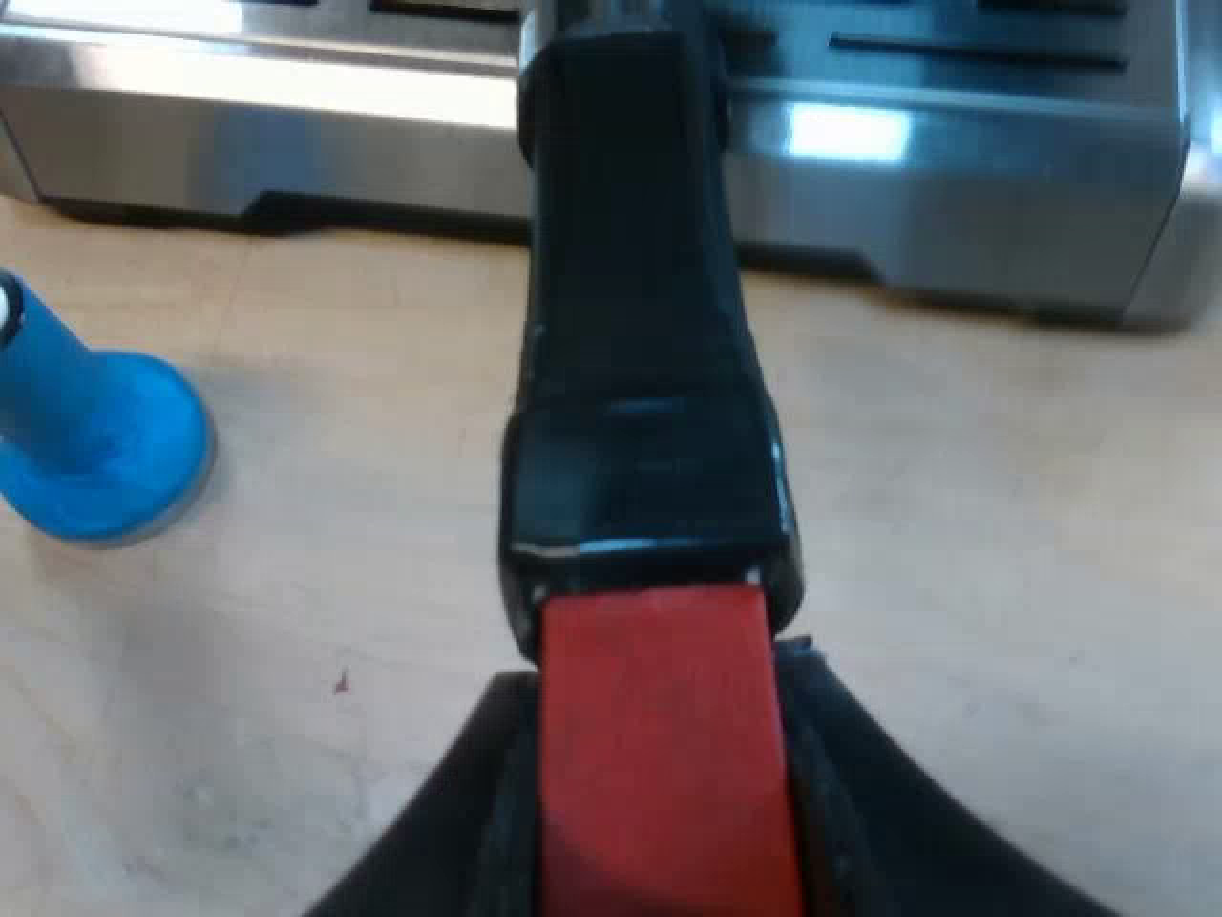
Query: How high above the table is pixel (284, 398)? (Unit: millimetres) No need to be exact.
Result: Pixel (284, 398) is 0 mm above the table.
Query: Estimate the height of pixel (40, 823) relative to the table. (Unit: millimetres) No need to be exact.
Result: Relative to the table, the height of pixel (40, 823) is 0 mm.
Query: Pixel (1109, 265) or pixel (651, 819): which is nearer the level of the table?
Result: Of pixel (1109, 265) and pixel (651, 819), pixel (1109, 265) is lower.
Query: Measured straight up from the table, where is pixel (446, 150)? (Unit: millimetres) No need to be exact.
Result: Measured up from the table, pixel (446, 150) is at 44 mm.
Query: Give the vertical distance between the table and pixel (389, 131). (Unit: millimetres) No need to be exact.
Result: Relative to the table, the height of pixel (389, 131) is 48 mm.
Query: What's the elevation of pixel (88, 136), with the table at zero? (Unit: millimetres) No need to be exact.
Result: Measured up from the table, pixel (88, 136) is at 38 mm.
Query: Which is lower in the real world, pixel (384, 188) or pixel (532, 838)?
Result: The one that's lower is pixel (384, 188).
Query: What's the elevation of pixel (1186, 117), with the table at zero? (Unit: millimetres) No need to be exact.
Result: Pixel (1186, 117) is 59 mm above the table.
